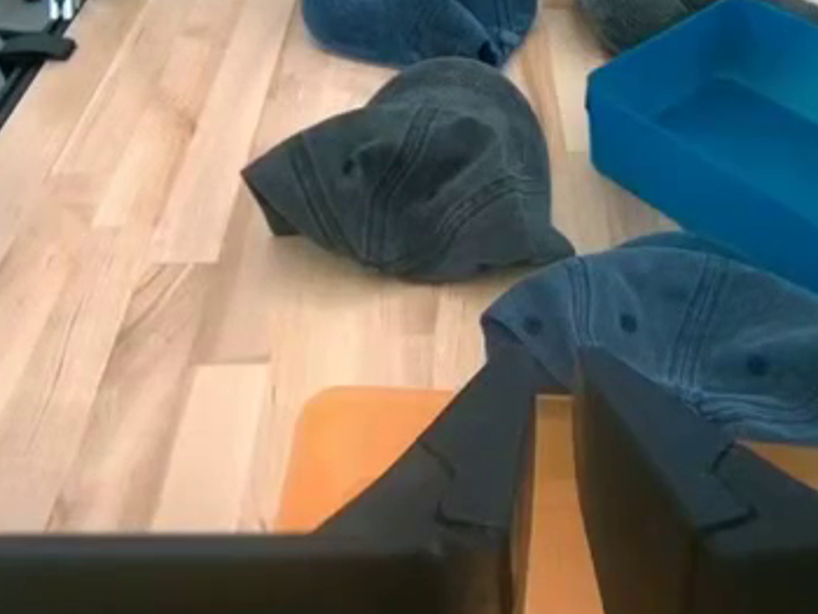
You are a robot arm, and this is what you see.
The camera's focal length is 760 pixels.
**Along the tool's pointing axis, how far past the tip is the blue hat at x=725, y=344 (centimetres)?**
about 20.9 centimetres

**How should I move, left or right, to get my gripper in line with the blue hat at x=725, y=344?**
right

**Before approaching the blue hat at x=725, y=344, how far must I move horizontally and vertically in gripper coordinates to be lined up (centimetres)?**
right by 9.5 centimetres; down by 10.3 centimetres

